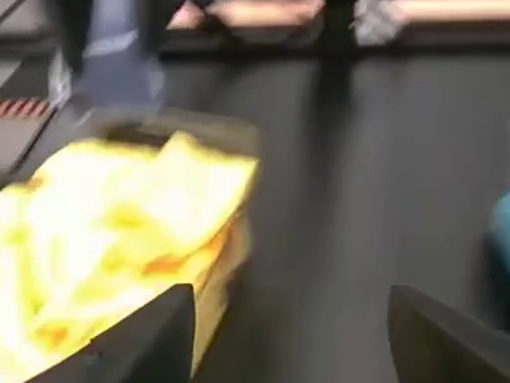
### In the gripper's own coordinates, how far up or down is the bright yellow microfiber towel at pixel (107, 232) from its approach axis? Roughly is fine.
Down: 5 centimeters

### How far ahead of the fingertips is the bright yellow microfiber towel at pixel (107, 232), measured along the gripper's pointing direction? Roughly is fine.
~17 centimeters

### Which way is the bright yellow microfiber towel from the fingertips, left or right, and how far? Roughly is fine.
Left: 10 centimeters

